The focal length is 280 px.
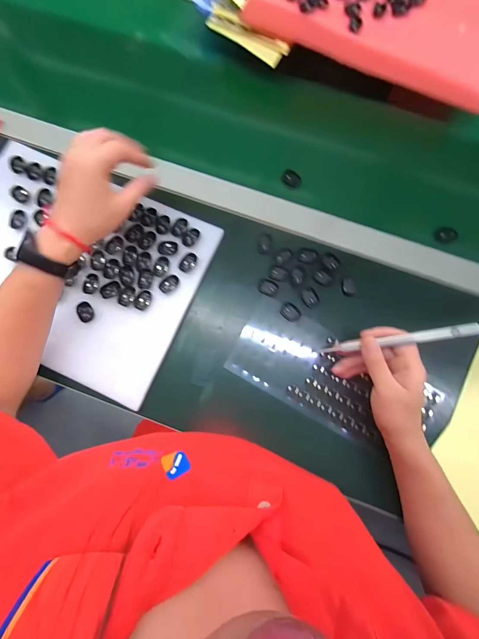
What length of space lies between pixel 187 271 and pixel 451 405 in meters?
0.376

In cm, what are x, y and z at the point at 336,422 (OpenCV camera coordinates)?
(12.1, 12.9, 34.8)

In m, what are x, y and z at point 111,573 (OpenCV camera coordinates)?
(-0.065, 0.130, 0.141)

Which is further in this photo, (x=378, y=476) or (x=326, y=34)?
(x=326, y=34)

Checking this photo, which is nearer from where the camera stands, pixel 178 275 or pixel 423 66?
pixel 178 275

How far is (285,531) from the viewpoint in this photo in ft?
0.674

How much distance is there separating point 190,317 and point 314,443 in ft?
0.726

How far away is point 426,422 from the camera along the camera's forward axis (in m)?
0.349

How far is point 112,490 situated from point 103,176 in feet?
0.942

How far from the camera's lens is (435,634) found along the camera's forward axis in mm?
195

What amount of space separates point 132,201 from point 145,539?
0.309 m

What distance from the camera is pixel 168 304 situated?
360 mm

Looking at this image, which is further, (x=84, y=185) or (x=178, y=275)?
(x=178, y=275)

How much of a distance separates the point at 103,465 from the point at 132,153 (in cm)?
30.9

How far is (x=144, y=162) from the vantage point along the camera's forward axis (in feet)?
1.022

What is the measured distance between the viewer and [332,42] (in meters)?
0.404

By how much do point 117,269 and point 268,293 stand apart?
0.204m

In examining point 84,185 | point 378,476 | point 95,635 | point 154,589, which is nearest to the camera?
point 95,635

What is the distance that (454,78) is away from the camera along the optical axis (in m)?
0.396

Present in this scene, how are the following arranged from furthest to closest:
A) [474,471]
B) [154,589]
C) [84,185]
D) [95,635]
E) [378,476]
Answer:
[474,471]
[378,476]
[84,185]
[154,589]
[95,635]

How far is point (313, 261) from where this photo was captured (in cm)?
38.0

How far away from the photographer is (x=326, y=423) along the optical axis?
0.345 meters

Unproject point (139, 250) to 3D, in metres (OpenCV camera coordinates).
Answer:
(-0.133, -0.092, 0.370)
